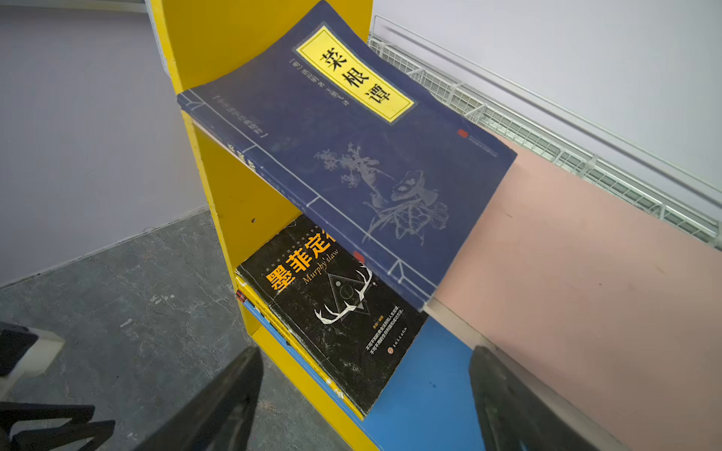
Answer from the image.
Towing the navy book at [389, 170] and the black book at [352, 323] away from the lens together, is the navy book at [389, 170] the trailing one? yes
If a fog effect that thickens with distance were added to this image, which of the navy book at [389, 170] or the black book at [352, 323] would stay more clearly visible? the navy book
